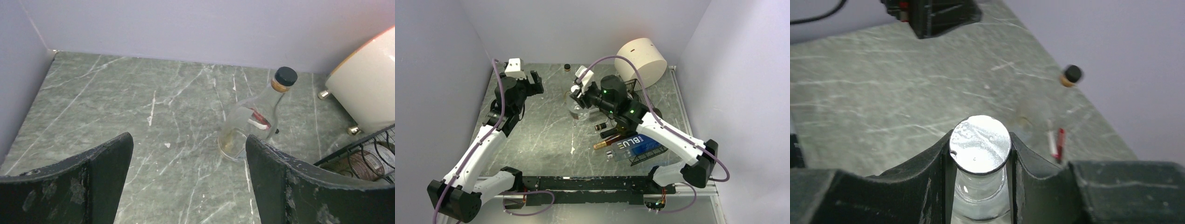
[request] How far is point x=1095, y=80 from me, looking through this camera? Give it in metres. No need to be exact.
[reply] Maybe 0.59 m.
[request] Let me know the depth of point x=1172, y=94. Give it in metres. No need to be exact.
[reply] Looks like 0.45 m.
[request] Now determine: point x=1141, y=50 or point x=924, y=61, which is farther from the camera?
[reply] point x=924, y=61
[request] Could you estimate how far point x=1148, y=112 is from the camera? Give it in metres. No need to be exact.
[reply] About 0.50 m from the camera.
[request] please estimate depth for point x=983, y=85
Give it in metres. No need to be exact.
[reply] Estimated at 0.57 m.
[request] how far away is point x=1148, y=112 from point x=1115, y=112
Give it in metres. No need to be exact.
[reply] The distance is about 0.08 m.
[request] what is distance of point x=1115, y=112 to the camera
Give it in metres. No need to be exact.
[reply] I'd say 0.58 m.
